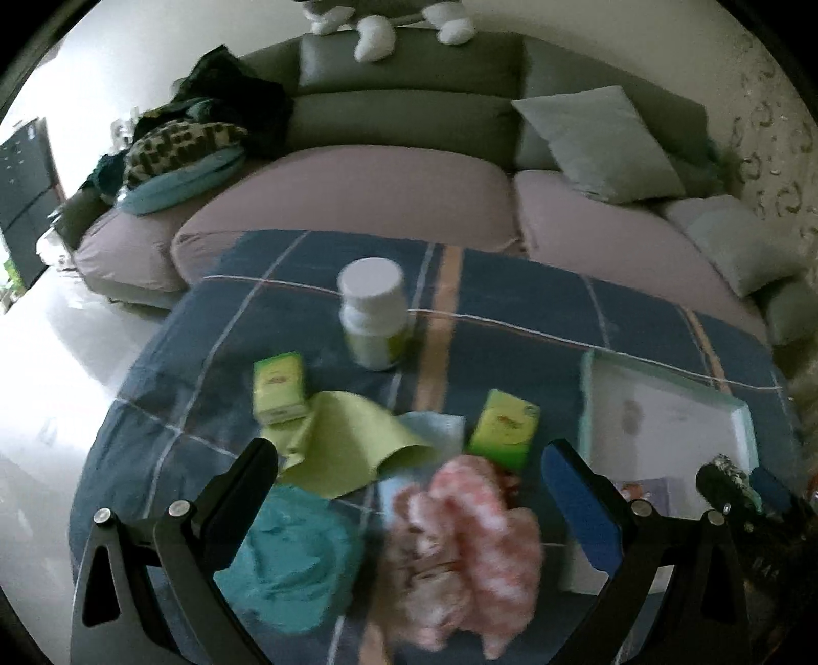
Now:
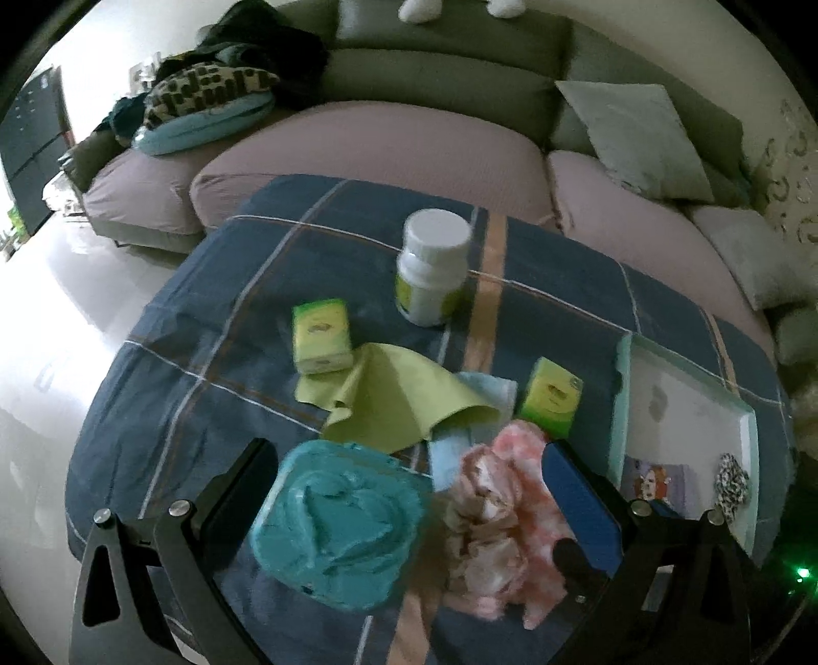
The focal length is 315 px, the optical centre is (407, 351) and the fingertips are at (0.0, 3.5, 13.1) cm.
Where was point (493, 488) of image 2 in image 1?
[424, 525]
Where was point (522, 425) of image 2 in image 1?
[464, 461]
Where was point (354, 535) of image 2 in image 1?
[288, 565]
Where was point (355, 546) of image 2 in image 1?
[289, 575]
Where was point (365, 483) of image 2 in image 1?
[297, 521]
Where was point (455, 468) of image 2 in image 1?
[391, 506]
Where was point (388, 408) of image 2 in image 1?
[341, 452]
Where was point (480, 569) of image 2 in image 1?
[421, 601]
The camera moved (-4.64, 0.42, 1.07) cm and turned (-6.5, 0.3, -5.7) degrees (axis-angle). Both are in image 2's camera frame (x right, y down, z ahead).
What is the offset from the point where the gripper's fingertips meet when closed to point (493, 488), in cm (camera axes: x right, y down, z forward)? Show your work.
Match in image 1: (424, 525)
Lens distortion: too large to triangulate
Depth by eye ~ 15.2 cm
Right of the camera ~ 4.6 cm
Down from the camera ~ 7.3 cm
From the fingertips = (right, down, depth) - fingertips = (4.6, 7.3, 15.2) - (0.0, 3.5, 13.1) = (4.6, 3.8, 2.1) cm
Between the fingers? no
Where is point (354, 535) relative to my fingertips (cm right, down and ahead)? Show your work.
Match in image 1: (288, 565)
Lens distortion: too large to triangulate
Depth by eye ~ 12.3 cm
Right of the camera ~ -2.4 cm
Down from the camera ~ 8.2 cm
From the fingertips = (right, down, depth) - fingertips = (-2.4, 8.2, 12.3) - (0.0, 3.5, 13.1) = (-2.4, 4.7, -0.8) cm
Between the fingers? no
